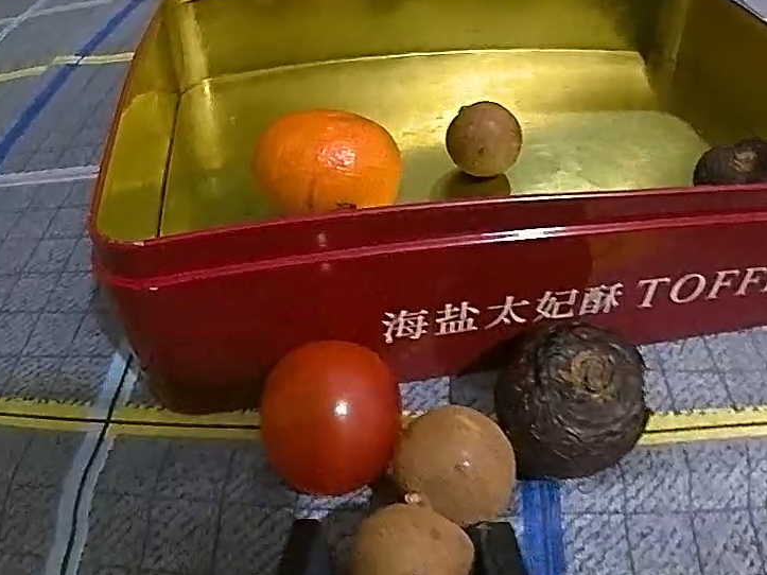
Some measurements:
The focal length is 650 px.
> In a swap of the dark fruit at (569, 396) and the small brown fruit at (451, 454), is the dark fruit at (569, 396)'s trip across the image toward the right or left?
[a] right
[b] left
b
> The gripper is over the tomato at (328, 401) and must go to the small brown fruit at (451, 454). Which way across the image should it move, right or left?
[a] left
[b] right
b
> To make the tomato at (328, 401)'s bounding box enclose the round brown fruit at (487, 138) as well, do you extend it on the left or right side?
[a] left
[b] right
b
> Facing the lens head-on, would the dark fruit at (569, 396) be off to your left or right?
[a] right
[b] left
b
